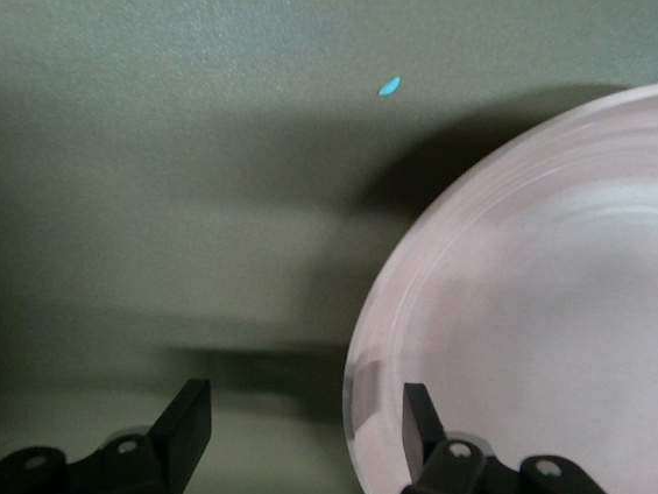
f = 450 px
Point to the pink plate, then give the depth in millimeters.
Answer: (563,311), 163 mm
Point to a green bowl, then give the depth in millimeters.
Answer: No green bowl in view, so I can't say.
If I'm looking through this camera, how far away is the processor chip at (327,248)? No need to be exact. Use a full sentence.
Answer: No processor chip in view, so I can't say.
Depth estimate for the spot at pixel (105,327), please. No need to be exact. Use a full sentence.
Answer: The z-distance from the camera to the spot at pixel (105,327) is 165 mm.
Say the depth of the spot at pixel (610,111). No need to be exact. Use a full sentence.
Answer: The estimated depth of the spot at pixel (610,111) from the camera is 136 mm.
